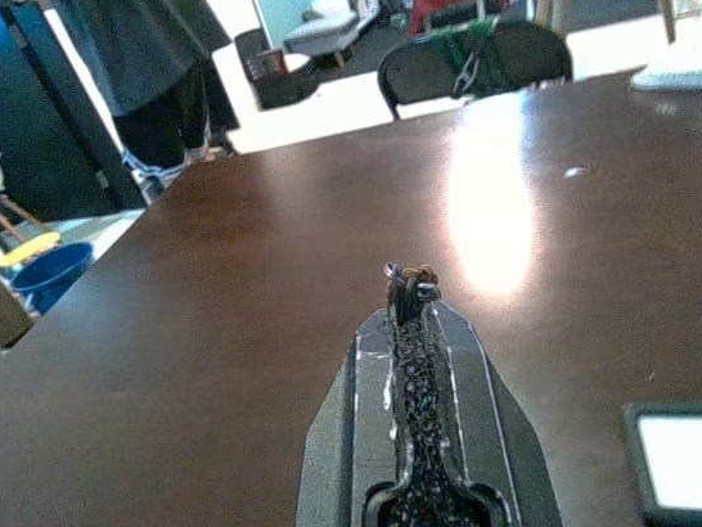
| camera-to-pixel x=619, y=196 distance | 43.9 cm |
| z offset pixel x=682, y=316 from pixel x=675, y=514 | 9.0 cm |
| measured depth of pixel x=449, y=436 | 7.2 cm |
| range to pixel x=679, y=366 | 28.4 cm |
